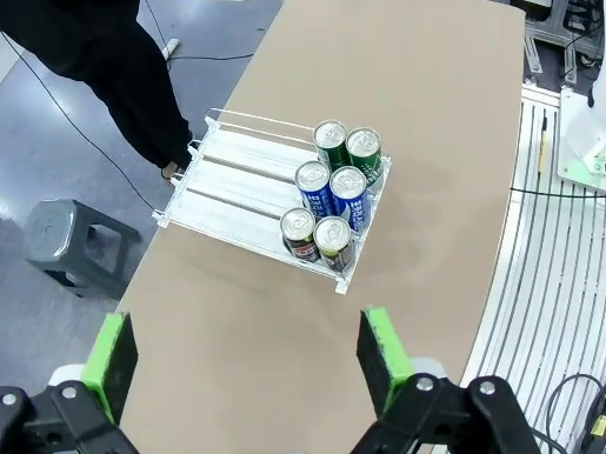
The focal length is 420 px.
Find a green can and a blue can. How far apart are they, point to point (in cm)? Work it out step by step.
Green can: at (331, 133), depth ≈ 62.5 cm
Blue can: at (312, 177), depth ≈ 60.1 cm
Difference in the image plane ≈ 7.4 cm
Depth difference = 62.5 - 60.1 = 2.4 cm
Total distance = √(difference in the image plane² + depth difference²) = √(7.4² + 2.4²) = 7.8 cm
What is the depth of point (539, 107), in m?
0.82
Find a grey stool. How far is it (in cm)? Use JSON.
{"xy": [59, 229], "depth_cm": 150.3}
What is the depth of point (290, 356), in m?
0.63
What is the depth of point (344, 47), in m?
0.88
